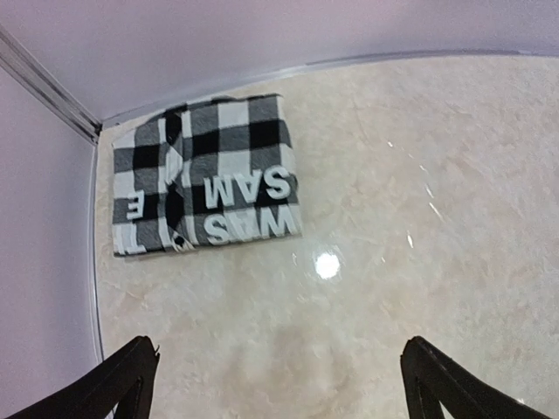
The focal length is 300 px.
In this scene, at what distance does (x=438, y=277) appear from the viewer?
325 millimetres

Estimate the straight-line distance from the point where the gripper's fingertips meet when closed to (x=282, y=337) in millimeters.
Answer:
255

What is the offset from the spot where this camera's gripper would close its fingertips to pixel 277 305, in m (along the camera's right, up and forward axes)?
(0.000, -0.066, 0.246)

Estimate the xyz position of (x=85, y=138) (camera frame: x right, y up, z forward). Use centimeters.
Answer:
(-35.4, 12.3, 46.1)

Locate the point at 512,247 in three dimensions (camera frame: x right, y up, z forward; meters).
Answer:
(0.324, -0.058, 0.320)

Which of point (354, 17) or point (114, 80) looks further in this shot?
point (114, 80)

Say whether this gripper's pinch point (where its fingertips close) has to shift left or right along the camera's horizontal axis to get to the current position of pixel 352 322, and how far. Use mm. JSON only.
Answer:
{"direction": "right", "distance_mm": 87}

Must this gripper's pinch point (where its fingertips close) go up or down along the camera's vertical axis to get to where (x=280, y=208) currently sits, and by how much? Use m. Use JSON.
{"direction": "up", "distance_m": 0.049}

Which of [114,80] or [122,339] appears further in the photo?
[114,80]

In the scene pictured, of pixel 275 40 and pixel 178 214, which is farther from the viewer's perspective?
pixel 275 40

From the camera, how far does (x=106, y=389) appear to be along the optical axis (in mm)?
61

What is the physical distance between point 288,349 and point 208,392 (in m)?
0.117

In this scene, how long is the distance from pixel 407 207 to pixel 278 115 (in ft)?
0.660

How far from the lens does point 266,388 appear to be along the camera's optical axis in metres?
0.308

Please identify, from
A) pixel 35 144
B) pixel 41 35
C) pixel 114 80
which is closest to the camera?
pixel 41 35

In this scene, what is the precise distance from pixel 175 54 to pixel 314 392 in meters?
0.489

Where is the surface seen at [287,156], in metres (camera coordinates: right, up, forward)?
(0.012, 0.057, 0.345)

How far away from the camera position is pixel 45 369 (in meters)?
0.255

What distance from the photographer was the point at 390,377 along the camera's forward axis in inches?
11.62

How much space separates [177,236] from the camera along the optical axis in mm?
336

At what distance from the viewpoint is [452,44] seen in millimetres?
428

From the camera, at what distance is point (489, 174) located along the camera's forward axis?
13.97 inches

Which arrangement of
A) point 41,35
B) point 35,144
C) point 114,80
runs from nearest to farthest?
point 41,35 → point 35,144 → point 114,80

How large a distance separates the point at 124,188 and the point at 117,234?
61mm

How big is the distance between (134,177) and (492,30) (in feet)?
2.147

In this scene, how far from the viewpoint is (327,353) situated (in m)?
0.314

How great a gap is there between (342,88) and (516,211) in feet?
1.052
